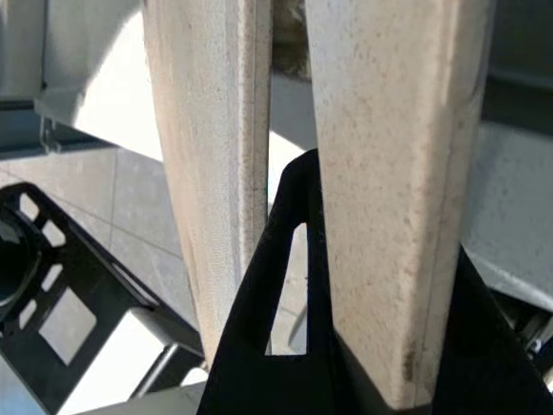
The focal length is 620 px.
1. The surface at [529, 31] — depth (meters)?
0.541 m
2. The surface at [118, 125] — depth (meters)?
0.582 m
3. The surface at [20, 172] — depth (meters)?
2.232 m
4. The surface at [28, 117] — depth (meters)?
0.690 m
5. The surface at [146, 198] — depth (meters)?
1.885 m
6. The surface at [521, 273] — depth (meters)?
0.374 m
